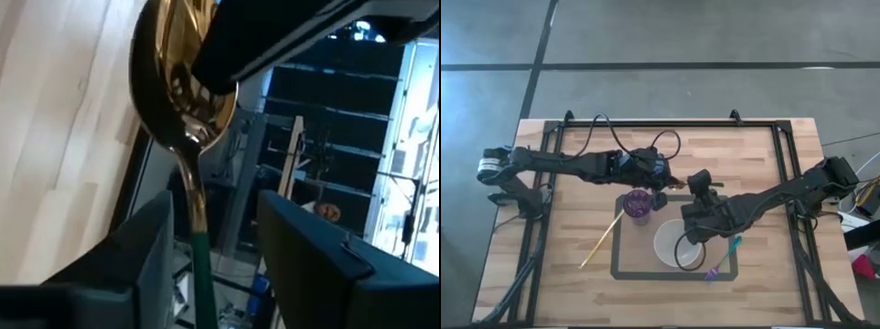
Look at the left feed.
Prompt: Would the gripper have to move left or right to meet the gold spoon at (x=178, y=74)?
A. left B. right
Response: A

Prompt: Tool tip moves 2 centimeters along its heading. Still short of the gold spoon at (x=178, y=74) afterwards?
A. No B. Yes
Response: A

